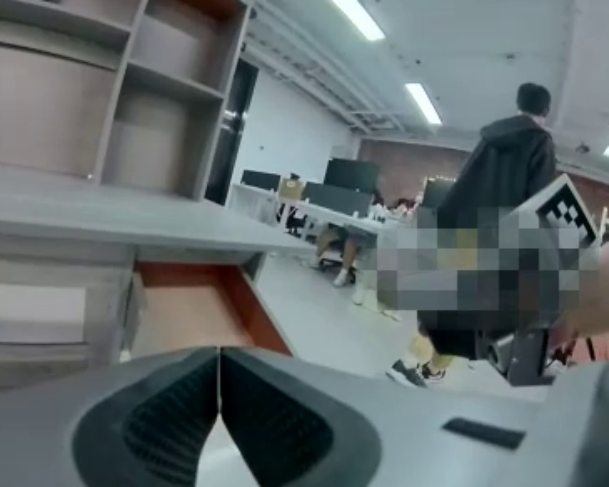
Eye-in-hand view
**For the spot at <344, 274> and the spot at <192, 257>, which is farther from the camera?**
The spot at <344, 274>

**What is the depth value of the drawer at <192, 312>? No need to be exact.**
Roughly 11 inches

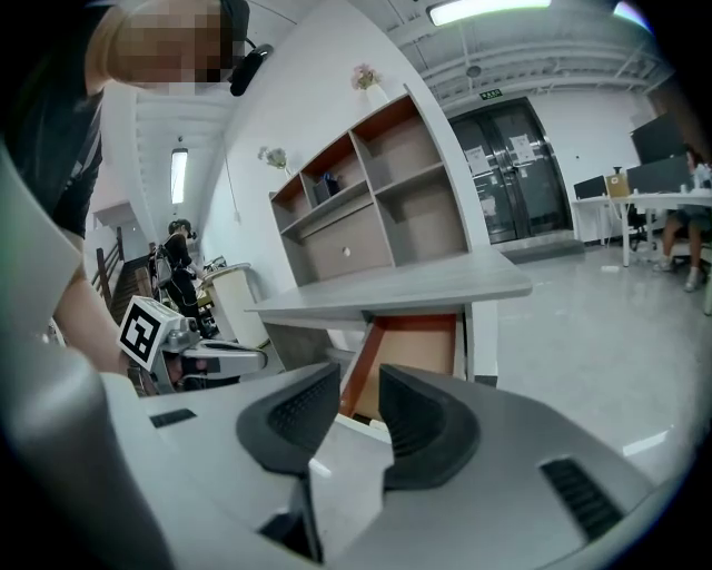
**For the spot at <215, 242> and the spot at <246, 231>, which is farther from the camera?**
The spot at <215, 242>

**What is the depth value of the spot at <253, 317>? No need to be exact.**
Roughly 44 inches

